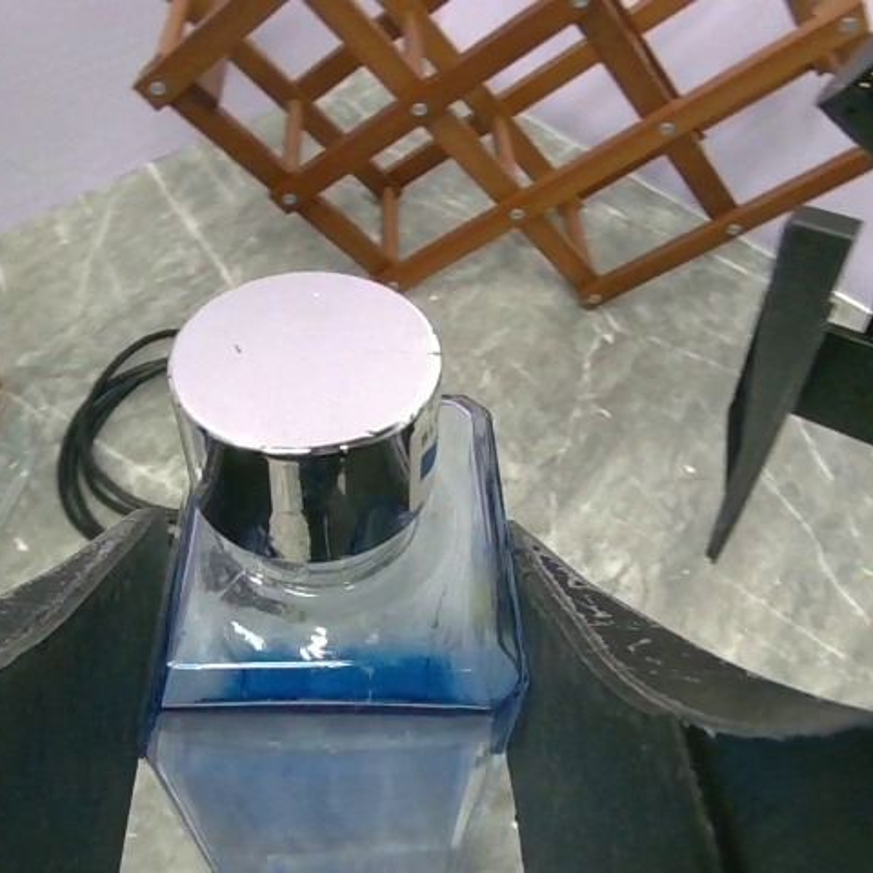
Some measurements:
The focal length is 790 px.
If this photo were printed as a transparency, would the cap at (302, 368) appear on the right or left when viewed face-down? right
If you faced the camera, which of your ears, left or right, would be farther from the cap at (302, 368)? left
